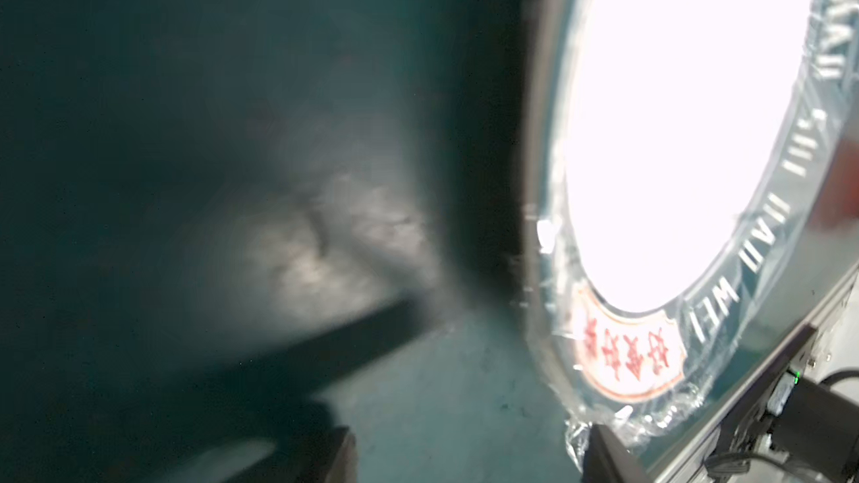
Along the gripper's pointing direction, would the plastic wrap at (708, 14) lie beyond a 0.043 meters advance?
yes
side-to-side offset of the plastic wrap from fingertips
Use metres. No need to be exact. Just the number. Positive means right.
0.07
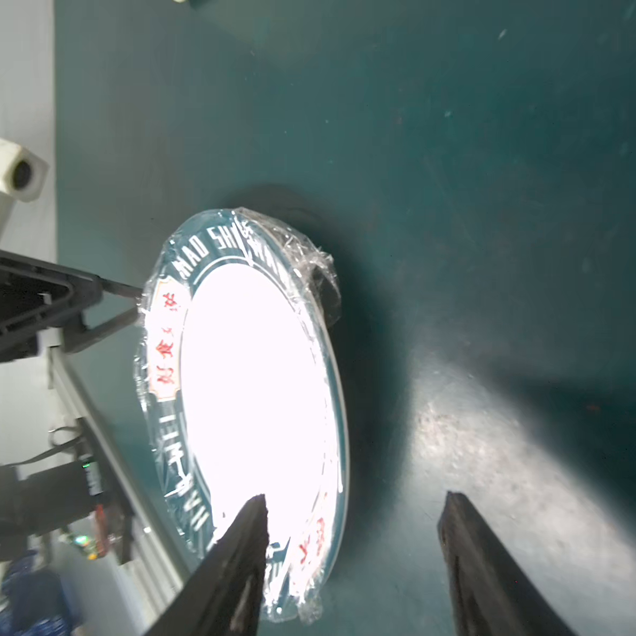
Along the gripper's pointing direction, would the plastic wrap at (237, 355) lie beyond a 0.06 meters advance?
yes
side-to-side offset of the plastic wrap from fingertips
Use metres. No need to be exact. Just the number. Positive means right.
-0.07
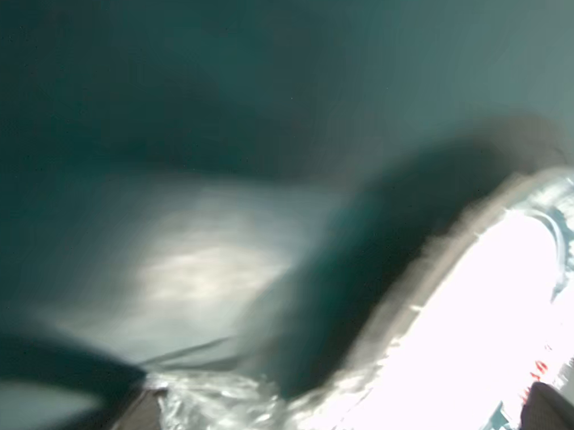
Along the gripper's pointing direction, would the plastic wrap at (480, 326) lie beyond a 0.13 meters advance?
no
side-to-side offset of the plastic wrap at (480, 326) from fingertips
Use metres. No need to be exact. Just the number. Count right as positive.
0.06
